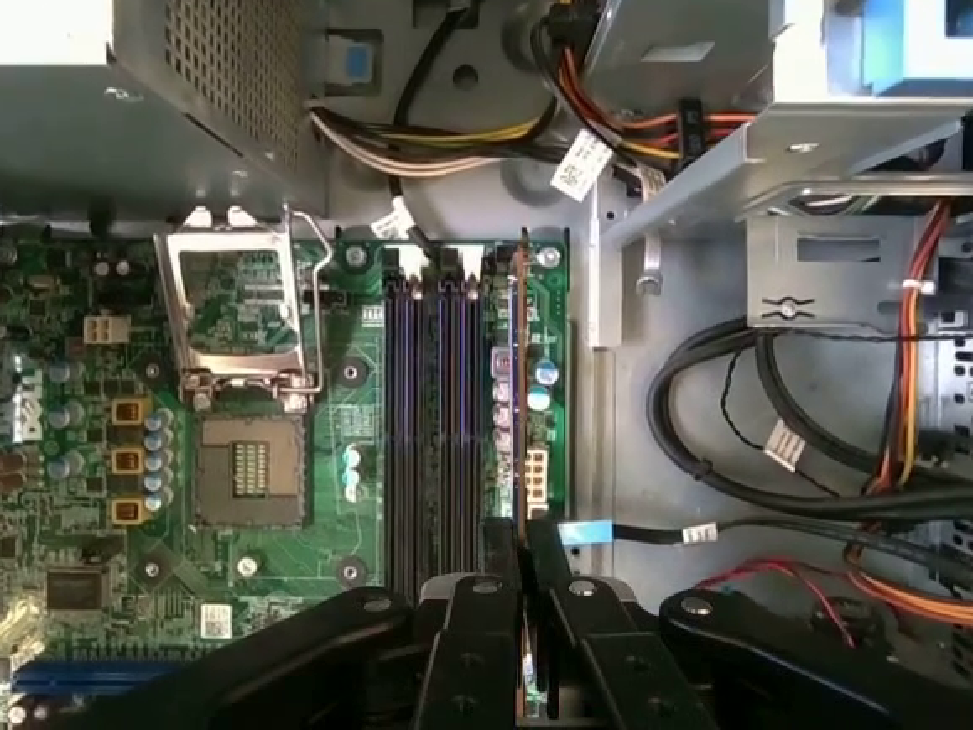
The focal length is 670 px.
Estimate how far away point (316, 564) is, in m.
0.249
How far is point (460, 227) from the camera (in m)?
0.258
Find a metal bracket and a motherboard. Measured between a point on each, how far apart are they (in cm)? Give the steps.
Metal bracket: pixel (280, 373), depth ≈ 24.3 cm
Motherboard: pixel (143, 511), depth ≈ 24.3 cm
Gap in the image plane ≈ 7.2 cm
Depth gap = 24.3 − 24.3 = 0.0 cm
Total distance = √(gap in the image plane² + depth gap²) = √(7.2² + 0.0²) = 7.2 cm
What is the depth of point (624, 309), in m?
0.262
